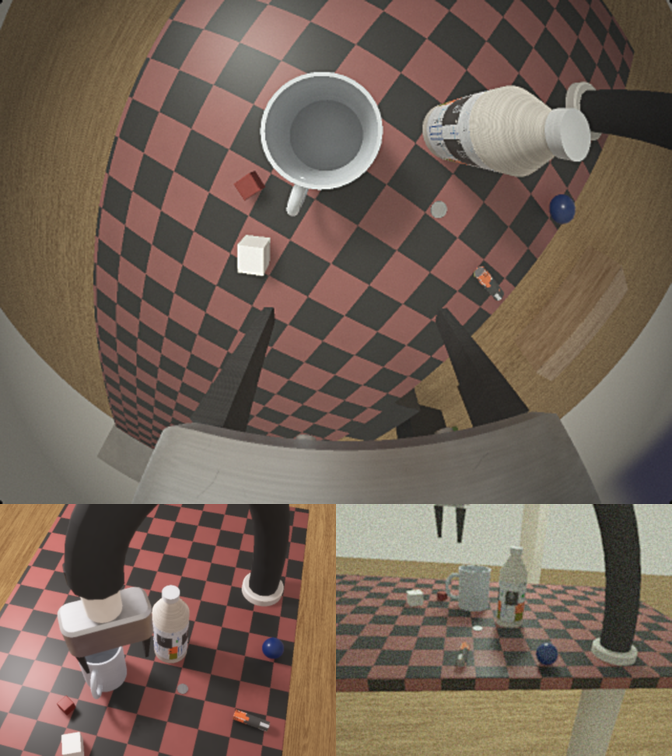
- Tell which is farther away: the mug located at column 320, row 133 or the bottle located at column 505, row 132.
a: the mug b: the bottle
- a
- Which is the closer of the two, the ball located at column 562, row 209 or the spot at column 421, row 397?
a: the spot at column 421, row 397 b: the ball located at column 562, row 209
- b
- i need the depth for the battery located at column 488, row 282
a: 31.5 centimetres b: 18.1 centimetres
- a
- Camera-to-block located at column 254, row 254 range?
a: 127.6 centimetres b: 77.2 centimetres c: 28.2 centimetres d: 46.7 centimetres
- c
- How much farther from the viewer is the spot at column 468, row 89 than the spot at column 266, row 109?
a: 7.7 centimetres b: 13.9 centimetres c: 4.3 centimetres
- a
